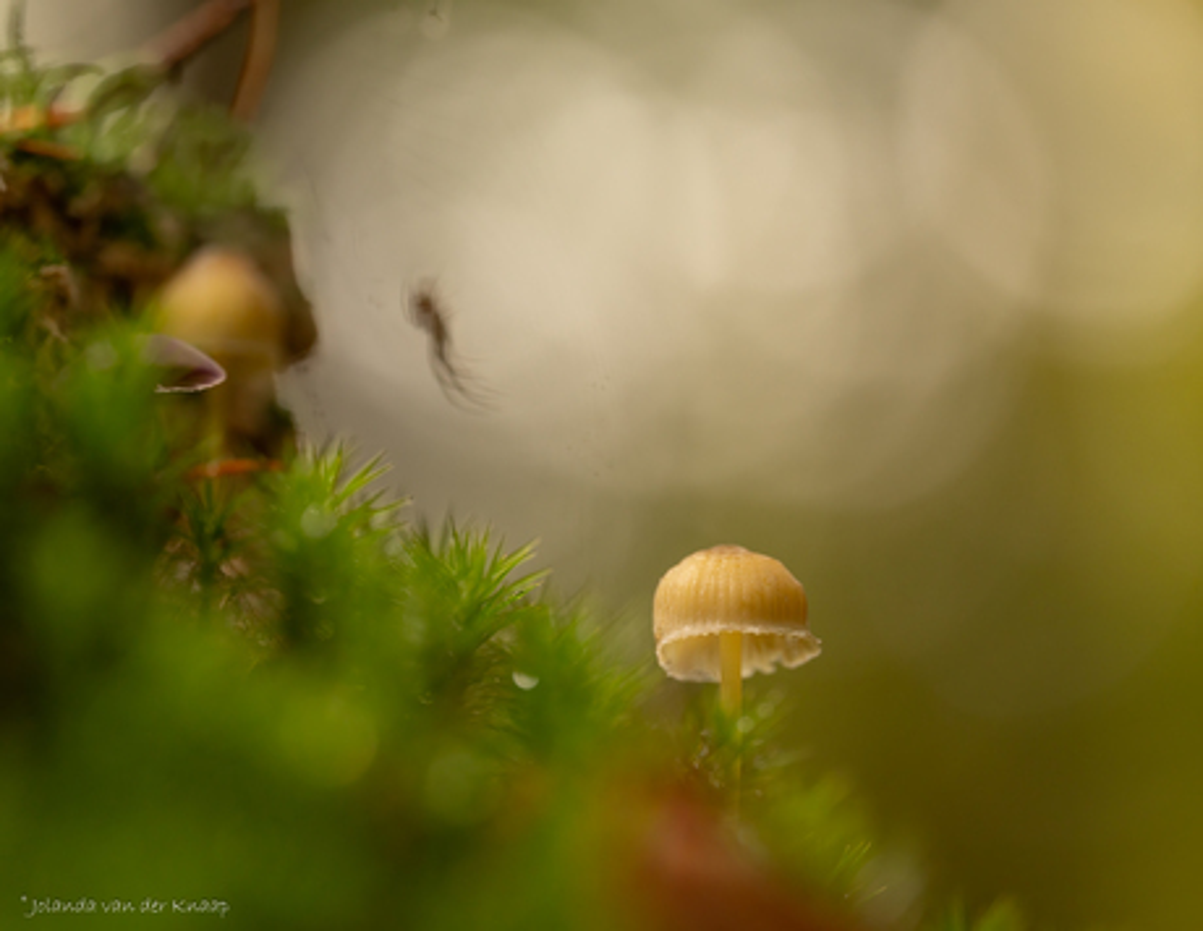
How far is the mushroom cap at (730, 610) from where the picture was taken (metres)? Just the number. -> 0.07
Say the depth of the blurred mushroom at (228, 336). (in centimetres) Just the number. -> 8
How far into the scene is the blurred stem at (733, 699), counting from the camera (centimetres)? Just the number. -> 7
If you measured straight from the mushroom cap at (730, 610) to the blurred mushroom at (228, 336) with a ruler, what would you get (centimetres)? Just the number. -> 4
